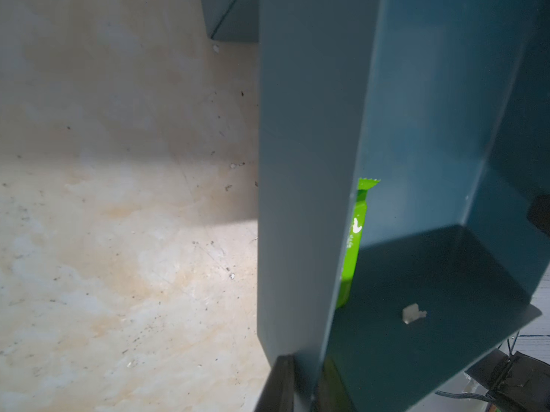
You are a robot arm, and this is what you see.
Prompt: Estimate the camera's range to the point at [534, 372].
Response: 0.312 meters

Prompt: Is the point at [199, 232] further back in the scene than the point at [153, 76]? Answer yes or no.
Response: yes

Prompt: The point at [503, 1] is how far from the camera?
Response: 0.122 meters

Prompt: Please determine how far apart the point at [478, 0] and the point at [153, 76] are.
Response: 0.168 meters

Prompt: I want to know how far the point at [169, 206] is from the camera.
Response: 0.165 meters

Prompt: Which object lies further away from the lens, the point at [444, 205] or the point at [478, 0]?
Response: the point at [444, 205]

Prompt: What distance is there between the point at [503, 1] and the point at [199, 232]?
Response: 0.210 meters

